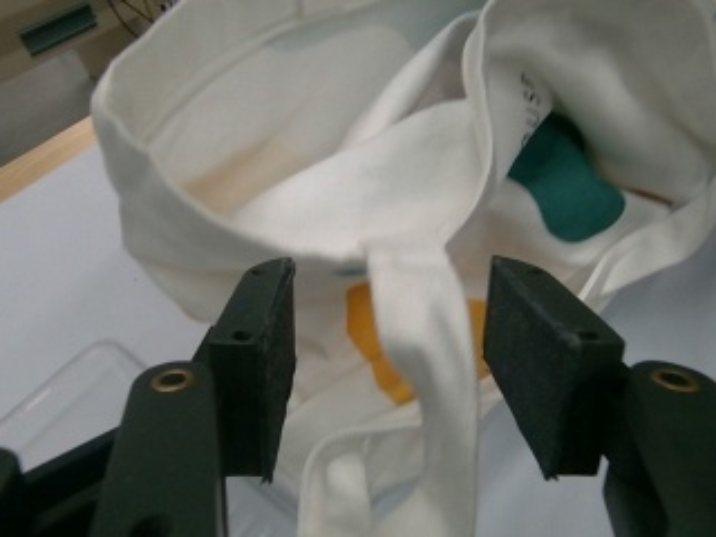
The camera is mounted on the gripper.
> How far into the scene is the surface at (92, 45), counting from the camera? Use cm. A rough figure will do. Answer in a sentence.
From the lens, the surface at (92, 45) is about 167cm away.
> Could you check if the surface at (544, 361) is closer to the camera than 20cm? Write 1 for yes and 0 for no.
1
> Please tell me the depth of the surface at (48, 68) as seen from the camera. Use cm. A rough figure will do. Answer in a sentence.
The estimated depth of the surface at (48, 68) from the camera is 195cm.
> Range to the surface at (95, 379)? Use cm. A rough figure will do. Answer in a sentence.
Along the camera's viewing axis, the surface at (95, 379) is 27cm out.
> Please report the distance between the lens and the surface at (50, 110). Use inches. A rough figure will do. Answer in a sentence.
The range from the camera to the surface at (50, 110) is 67in.
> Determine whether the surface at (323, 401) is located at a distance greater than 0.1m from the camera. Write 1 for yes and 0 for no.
1
